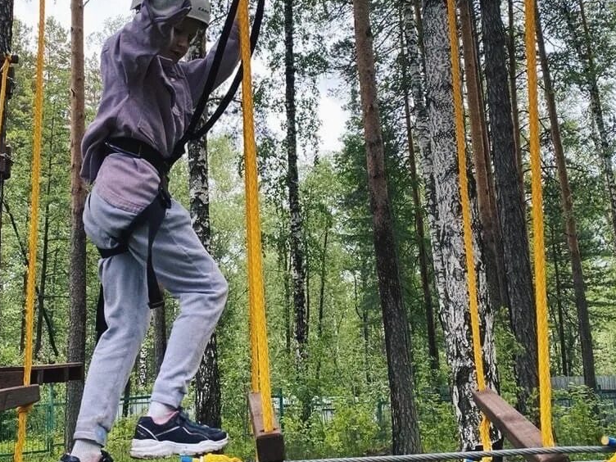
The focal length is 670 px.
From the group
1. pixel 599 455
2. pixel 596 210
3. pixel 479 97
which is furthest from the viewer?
pixel 596 210

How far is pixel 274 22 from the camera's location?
12.5 metres

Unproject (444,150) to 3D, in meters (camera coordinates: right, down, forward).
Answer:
(0.93, -0.56, 4.70)

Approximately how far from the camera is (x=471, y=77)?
9.86 metres

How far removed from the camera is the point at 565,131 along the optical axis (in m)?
19.3

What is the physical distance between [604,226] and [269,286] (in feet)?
45.3

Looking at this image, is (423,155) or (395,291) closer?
(423,155)

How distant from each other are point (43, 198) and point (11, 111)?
4666 mm

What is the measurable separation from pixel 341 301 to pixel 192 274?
2752 centimetres

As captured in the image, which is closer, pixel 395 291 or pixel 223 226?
pixel 395 291

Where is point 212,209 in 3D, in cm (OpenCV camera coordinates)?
(-400, -92, 2772)

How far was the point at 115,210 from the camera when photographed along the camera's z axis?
190cm

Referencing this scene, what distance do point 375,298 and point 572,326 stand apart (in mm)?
9203

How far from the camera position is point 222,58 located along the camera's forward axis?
7.13 feet

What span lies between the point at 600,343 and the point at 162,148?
144 feet

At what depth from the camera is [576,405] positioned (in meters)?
11.6

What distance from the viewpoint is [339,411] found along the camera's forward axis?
10.9m

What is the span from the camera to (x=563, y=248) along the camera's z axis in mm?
22078

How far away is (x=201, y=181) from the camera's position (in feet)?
26.7

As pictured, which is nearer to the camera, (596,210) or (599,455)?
(599,455)

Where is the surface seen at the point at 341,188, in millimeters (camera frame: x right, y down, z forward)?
(1102, -1428, 22430)

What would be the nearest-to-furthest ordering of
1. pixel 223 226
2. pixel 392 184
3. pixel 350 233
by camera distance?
pixel 392 184
pixel 350 233
pixel 223 226

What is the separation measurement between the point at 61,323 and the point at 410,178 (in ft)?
49.1
